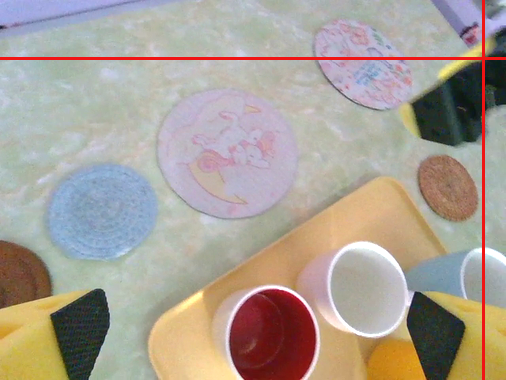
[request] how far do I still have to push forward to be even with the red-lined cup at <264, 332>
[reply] 14.4 cm.
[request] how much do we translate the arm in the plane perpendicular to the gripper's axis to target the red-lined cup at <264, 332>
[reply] 0.8 cm right / 22.0 cm down.
